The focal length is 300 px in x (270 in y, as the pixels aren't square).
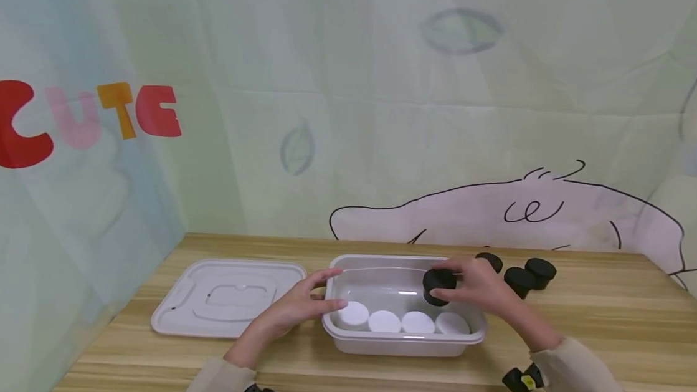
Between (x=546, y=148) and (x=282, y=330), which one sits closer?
(x=282, y=330)

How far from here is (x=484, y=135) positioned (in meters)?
0.528

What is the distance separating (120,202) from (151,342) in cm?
23.7

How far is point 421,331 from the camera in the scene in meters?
0.434

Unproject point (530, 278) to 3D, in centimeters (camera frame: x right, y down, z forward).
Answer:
(32.2, 16.1, 54.1)

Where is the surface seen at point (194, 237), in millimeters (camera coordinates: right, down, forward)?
(-339, 100, 673)

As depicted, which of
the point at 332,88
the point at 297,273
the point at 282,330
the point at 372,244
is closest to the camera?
the point at 282,330

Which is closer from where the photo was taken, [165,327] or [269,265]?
[165,327]

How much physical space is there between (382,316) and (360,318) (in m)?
0.034

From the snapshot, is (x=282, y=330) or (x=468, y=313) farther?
(x=468, y=313)

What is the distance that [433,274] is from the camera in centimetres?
47.6

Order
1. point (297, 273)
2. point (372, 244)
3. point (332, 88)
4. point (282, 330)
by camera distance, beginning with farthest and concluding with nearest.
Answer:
1. point (372, 244)
2. point (297, 273)
3. point (332, 88)
4. point (282, 330)

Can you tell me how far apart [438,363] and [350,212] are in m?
0.324

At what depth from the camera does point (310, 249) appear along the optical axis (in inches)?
25.14

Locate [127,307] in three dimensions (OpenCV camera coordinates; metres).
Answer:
(-0.354, 0.198, 0.495)

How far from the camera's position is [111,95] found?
1.449ft

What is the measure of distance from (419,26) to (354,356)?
1.754 feet

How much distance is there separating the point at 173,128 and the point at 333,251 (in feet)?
1.294

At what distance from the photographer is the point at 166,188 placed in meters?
0.580

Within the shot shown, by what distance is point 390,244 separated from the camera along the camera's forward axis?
659 mm

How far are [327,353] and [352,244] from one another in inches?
10.26

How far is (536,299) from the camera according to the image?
525 mm

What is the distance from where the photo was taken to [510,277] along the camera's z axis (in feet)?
1.793
